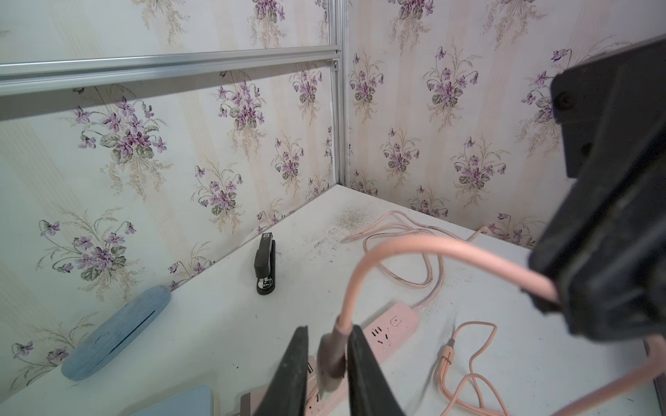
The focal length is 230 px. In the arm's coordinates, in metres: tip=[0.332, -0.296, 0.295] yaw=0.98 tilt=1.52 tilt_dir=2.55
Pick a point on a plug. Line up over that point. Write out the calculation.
Plug: at (331, 356)
Spot straight below the gripper: (329, 337)
Error right in the image ≈ 0.001 m
Error up in the image ≈ -0.007 m
Image right, in the arm's axes = (cos(yaw), sin(yaw)) = (cos(0.98), sin(0.98)) = (0.557, 0.830)
Image up, in the arm's axes = (-sin(yaw), cos(yaw)) = (-0.830, 0.557)
Move = error right * image right + error up * image up = 0.001 * (0.557, 0.830) + (-0.007) * (-0.830, 0.557) = (0.006, -0.003) m
Target = tip + move = (0.332, -0.296) + (0.006, -0.003) = (0.338, -0.299) m
Length of the move = sqrt(0.006^2 + (-0.003)^2) = 0.007 m
Lined up before the move (within 0.02 m)? 0.007 < 0.02, so yes
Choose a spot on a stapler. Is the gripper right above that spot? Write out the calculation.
Stapler: at (265, 266)
Spot straight below the gripper: (329, 337)
Error right in the image ≈ -0.139 m
Error up in the image ≈ 0.278 m
Image right, in the arm's axes = (cos(yaw), sin(yaw)) = (cos(0.98), sin(0.98)) = (0.557, 0.830)
Image up, in the arm's axes = (-sin(yaw), cos(yaw)) = (-0.830, 0.557)
Move = error right * image right + error up * image up = -0.139 * (0.557, 0.830) + 0.278 * (-0.830, 0.557) = (-0.308, 0.039) m
Target = tip + move = (0.332, -0.296) + (-0.308, 0.039) = (0.024, -0.257) m
Length of the move = sqrt((-0.308)^2 + 0.039^2) = 0.310 m
Lined up (within 0.02 m)? 0.310 >= 0.02, so no
